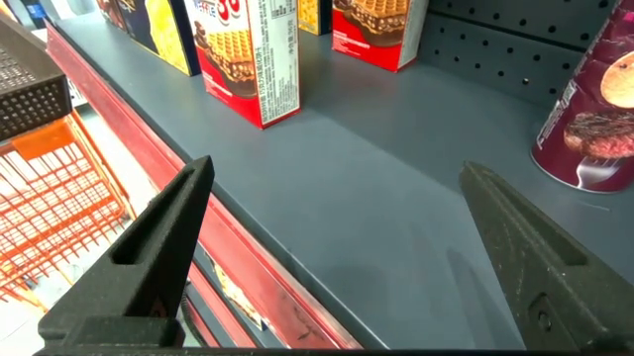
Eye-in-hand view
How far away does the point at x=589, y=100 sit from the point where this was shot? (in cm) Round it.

22 centimeters

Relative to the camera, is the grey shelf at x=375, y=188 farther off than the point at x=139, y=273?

yes

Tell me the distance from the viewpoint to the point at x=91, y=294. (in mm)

68 millimeters

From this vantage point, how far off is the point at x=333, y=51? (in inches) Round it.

16 inches

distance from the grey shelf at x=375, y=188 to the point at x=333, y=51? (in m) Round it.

0.24 meters

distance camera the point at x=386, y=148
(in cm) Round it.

26 centimeters

